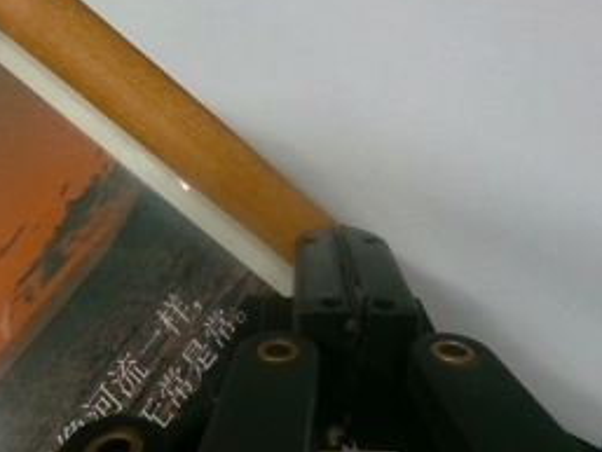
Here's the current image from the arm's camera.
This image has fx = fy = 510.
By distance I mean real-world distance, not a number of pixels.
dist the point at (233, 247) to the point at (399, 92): 8 cm
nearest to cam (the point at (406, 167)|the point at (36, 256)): The point at (36, 256)
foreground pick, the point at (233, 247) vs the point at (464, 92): The point at (233, 247)
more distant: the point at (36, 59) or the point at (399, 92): The point at (399, 92)
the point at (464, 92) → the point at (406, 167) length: 3 cm
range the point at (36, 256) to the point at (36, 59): 5 cm
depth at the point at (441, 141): 16 cm
